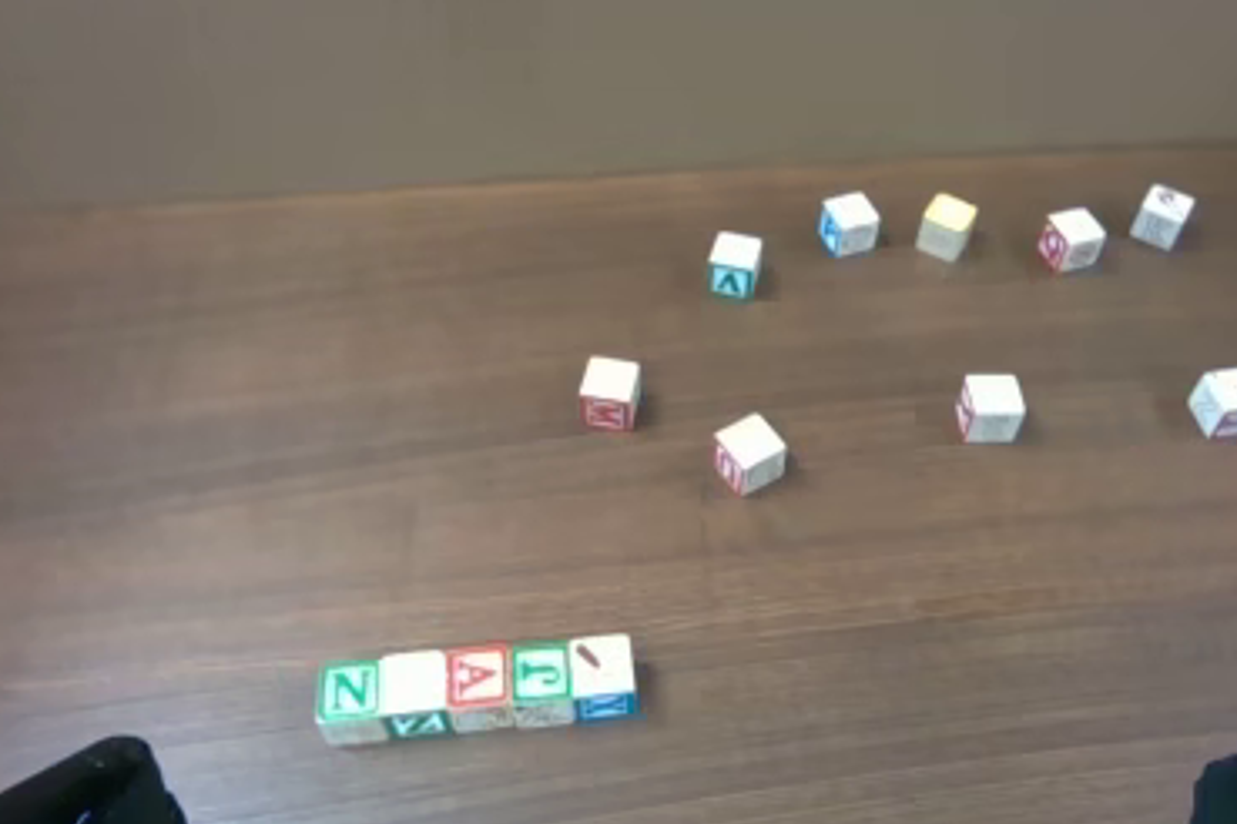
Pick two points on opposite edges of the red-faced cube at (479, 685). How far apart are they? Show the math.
Real span ~ 4.0 cm
Opposite edges: (477, 648), (482, 732)
Span in the image = sqrt((482 - 477)**2 + (732 - 648)**2) = 84 px
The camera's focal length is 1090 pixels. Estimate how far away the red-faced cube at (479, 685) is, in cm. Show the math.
Distance = focal length * real span / span in the image = 1090 * 4.0 / 84 = 51.9 cm
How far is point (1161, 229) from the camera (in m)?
0.757
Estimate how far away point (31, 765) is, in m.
0.519
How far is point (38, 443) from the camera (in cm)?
63.7
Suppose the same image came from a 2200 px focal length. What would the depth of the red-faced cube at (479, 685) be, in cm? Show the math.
Distance = focal length * real span / span in the image = 2200 * 4.0 / 84 = 104.8 cm
